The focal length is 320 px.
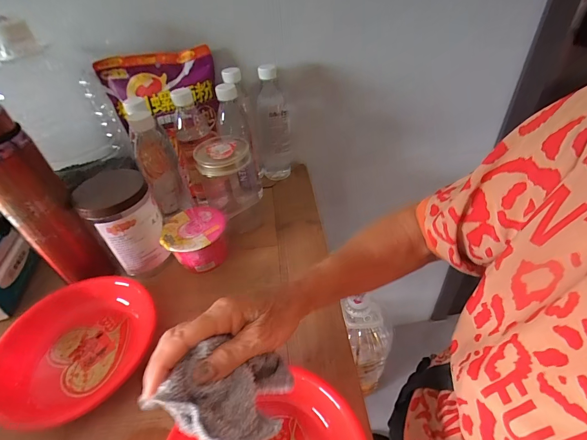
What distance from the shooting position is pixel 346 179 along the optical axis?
0.79 meters

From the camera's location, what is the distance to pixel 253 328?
0.26 metres

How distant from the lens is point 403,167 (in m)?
0.80

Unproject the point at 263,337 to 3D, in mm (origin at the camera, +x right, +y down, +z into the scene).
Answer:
(-24, 94, 253)

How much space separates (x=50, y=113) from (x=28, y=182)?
0.19 meters

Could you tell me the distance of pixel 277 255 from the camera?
516 millimetres

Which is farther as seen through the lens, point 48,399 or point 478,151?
point 478,151

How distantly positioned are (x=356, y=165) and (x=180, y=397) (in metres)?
0.63

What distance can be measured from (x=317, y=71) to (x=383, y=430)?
1.07 meters

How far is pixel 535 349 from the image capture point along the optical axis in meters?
0.22

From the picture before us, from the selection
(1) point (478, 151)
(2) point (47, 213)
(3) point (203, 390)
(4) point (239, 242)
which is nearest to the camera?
(3) point (203, 390)

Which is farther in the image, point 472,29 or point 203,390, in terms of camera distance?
point 472,29

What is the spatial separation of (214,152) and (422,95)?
0.46 meters

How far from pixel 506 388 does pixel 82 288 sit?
516 mm

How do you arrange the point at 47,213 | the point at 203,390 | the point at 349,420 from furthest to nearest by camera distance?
the point at 47,213 → the point at 349,420 → the point at 203,390

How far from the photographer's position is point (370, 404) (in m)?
1.09

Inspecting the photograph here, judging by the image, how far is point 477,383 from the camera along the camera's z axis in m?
0.26

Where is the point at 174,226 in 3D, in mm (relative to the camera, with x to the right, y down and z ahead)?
(-189, 10, 503)

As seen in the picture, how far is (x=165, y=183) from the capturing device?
0.54 meters

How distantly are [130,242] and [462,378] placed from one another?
440mm

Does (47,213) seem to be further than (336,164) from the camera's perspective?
No

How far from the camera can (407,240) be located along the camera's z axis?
1.142 ft

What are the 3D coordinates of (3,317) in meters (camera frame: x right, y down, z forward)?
(-0.423, 0.142, 0.464)
